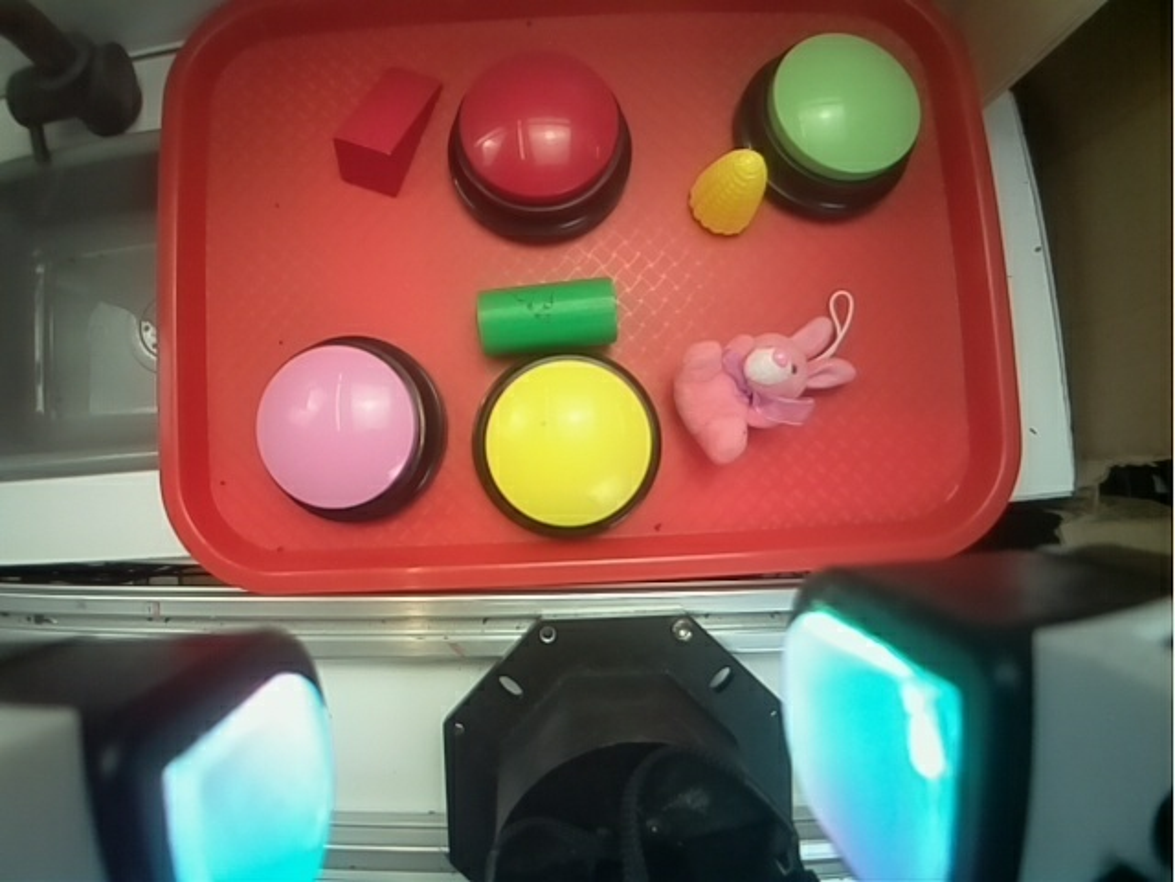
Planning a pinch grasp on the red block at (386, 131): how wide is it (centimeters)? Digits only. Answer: 3.4
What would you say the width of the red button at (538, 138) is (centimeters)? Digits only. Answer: 7.9
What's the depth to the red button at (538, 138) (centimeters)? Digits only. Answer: 26.9
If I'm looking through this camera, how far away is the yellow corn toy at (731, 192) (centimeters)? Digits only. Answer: 27.4
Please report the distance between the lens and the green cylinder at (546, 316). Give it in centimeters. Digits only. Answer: 27.7
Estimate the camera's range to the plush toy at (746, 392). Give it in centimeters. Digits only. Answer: 27.8
